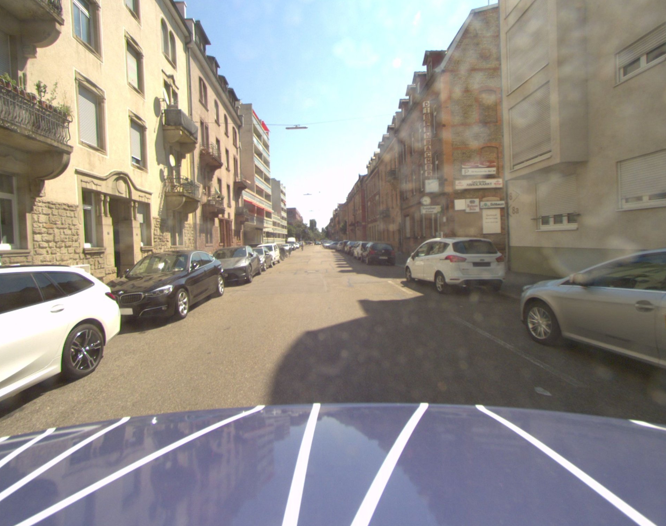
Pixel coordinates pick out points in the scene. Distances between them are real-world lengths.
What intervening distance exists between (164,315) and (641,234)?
1098 cm

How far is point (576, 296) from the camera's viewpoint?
396 cm

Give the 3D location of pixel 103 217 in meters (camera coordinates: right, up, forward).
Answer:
(-8.61, 1.71, 11.32)

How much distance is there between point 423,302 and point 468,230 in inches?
530

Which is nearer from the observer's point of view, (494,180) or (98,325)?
(98,325)

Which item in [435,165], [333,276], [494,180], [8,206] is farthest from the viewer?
[435,165]

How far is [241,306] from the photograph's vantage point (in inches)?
334

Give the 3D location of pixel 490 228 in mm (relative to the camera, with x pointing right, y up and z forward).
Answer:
(9680, 2165, 20163)

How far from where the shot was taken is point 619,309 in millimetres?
3528

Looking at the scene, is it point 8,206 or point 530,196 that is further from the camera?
point 530,196

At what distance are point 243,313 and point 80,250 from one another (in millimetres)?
6763

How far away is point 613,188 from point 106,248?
16008mm

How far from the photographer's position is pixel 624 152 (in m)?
8.19

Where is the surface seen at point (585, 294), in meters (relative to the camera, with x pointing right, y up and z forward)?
(2.97, -0.36, 3.94)

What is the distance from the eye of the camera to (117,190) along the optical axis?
12.0 m

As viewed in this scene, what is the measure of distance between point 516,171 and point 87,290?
1279 centimetres

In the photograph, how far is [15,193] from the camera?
783 cm

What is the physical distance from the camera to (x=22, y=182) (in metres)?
7.88

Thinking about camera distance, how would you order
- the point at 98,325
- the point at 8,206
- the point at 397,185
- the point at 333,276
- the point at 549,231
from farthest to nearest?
the point at 397,185 → the point at 333,276 → the point at 549,231 → the point at 8,206 → the point at 98,325

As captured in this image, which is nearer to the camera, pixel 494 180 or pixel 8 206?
pixel 8 206

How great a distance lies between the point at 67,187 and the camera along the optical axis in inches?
371

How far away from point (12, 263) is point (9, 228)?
976 mm

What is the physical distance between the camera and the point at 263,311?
7685mm
